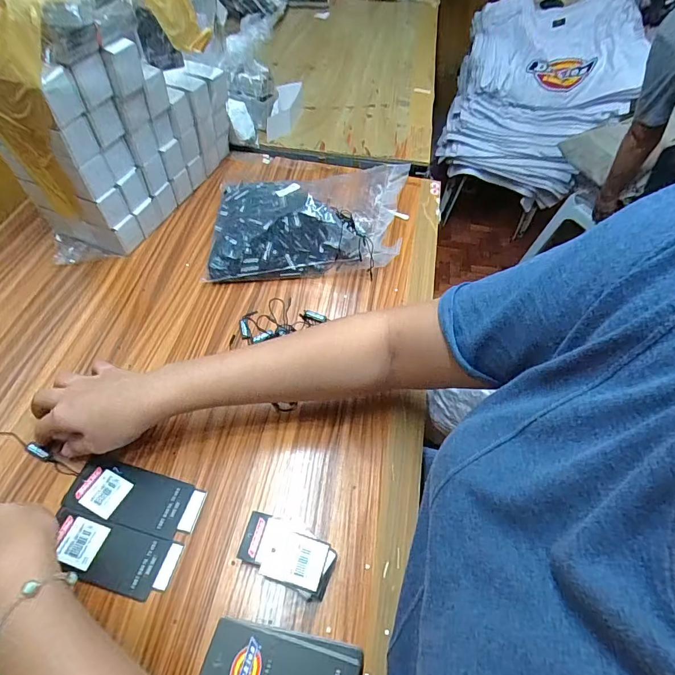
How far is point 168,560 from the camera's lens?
0.349 meters

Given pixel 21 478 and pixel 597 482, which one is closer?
pixel 597 482

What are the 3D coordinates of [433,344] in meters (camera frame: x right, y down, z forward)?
(0.075, 0.006, 0.316)

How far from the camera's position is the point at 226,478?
394 millimetres

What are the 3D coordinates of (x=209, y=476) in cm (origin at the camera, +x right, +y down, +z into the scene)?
(-12.4, 13.4, 39.3)

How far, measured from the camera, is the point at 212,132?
2.049 feet

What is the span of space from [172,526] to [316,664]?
0.165 m

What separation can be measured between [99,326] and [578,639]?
0.513 meters

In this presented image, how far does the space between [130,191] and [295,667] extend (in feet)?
1.756

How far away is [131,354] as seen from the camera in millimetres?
467

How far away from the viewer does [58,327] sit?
0.475 metres

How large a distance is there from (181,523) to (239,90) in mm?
661

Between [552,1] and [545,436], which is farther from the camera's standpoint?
[552,1]

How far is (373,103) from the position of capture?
0.802 m

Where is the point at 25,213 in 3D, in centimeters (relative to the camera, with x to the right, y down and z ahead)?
(-44.5, -17.7, 57.9)

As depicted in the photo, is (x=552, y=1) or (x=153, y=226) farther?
(x=552, y=1)

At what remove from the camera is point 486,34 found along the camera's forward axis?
1.470 m

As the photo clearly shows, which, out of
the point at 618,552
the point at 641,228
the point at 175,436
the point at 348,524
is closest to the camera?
the point at 618,552

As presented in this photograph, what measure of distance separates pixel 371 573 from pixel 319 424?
14.5cm

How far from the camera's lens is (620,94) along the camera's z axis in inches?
55.25

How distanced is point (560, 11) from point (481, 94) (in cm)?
46.8

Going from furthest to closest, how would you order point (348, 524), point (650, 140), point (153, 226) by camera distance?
point (650, 140) → point (153, 226) → point (348, 524)

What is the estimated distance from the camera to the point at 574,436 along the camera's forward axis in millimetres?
197
